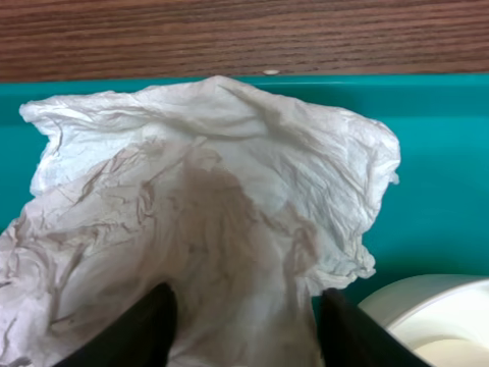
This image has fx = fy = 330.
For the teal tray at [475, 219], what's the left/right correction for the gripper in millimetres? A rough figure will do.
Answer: right 99
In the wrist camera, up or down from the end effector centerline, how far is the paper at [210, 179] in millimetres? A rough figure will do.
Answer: up 19
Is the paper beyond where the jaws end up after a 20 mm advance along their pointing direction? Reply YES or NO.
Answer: YES.
